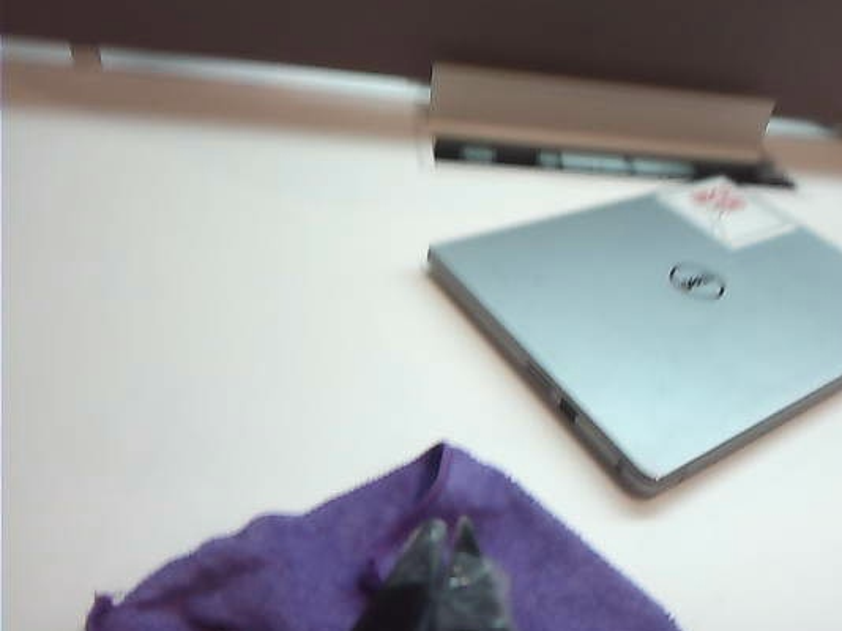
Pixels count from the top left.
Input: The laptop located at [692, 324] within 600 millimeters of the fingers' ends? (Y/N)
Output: Y
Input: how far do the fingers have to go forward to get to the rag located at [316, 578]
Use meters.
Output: That'd be 0.129 meters.
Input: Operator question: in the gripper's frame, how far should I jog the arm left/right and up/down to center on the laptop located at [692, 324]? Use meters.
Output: You'd move 0.123 meters to the right and 0.187 meters down.
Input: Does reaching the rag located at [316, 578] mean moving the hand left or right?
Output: Left.
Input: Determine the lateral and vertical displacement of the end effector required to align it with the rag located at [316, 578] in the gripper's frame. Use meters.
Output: To line the gripper up with the rag located at [316, 578] in its own frame, it should move 0.074 meters to the left and 0.175 meters down.
